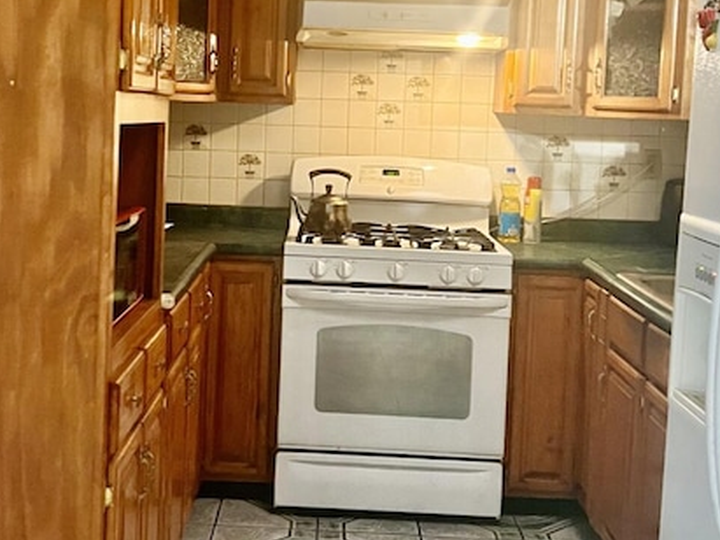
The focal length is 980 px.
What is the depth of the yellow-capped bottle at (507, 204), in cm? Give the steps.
Edges: (509, 166), (509, 243)
Actual size ≈ 29.0 cm
Apparent size = 243 − 166 = 77 px
Depth = focal length × actual size / apparent size = 980 × 29.0 / 77 = 369.1 cm
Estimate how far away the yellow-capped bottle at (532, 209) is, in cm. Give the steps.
Edges: (534, 176), (531, 243)
Actual size ≈ 25.5 cm
Apparent size = √((534 − 531)² + (243 − 176)²) = 67 px
Depth = focal length × actual size / apparent size = 980 × 25.5 / 67 = 373.0 cm
